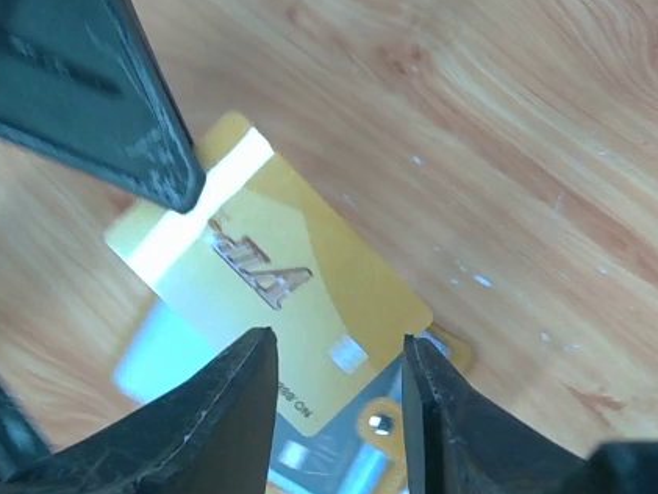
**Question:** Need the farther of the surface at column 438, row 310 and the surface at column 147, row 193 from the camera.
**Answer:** The surface at column 438, row 310

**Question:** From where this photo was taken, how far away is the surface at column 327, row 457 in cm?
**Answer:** ~30.0 centimetres

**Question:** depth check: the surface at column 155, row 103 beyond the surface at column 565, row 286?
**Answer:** No

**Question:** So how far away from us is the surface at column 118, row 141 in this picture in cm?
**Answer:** ~18.6 centimetres

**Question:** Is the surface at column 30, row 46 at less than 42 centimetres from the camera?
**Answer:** Yes

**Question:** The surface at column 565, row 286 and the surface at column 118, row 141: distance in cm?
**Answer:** ~20.7 centimetres

